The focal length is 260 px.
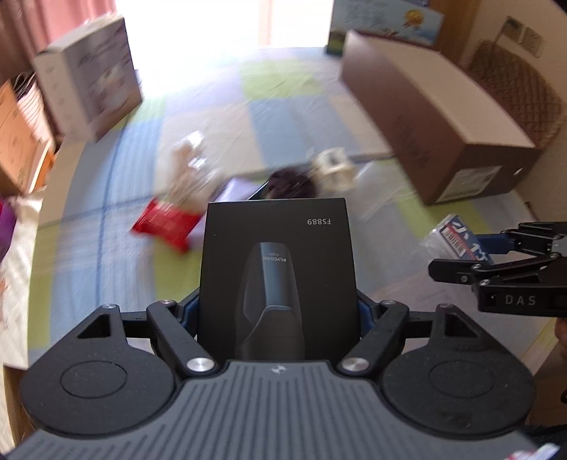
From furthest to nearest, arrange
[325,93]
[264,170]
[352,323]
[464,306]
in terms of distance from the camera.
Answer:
[325,93] → [264,170] → [464,306] → [352,323]

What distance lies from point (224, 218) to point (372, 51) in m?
0.389

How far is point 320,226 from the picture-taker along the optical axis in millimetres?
130

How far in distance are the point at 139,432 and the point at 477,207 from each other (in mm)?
449

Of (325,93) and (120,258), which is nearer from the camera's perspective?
(120,258)

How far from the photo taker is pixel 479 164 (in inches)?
9.92

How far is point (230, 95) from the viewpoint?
42.9 cm

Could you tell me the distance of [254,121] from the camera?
0.389 m

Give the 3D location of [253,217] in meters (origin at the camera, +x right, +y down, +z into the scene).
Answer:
(-0.013, -0.005, 0.133)

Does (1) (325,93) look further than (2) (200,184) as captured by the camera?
Yes

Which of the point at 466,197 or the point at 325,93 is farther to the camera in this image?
the point at 325,93

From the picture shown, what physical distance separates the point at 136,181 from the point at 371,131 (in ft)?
1.196

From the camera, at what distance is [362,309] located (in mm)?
111

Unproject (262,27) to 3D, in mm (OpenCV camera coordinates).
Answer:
(-79, -953, 1004)

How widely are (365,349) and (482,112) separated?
0.404 meters

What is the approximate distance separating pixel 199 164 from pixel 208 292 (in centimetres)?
20.2

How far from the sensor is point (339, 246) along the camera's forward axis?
0.125 m

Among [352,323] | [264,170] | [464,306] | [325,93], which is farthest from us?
[325,93]

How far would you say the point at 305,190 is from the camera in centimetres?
28.1

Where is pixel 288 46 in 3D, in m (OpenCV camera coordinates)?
(0.026, -0.483, 0.591)

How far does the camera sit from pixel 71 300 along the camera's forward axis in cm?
21.9

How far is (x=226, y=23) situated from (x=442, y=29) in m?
0.970

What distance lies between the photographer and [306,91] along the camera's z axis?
449mm
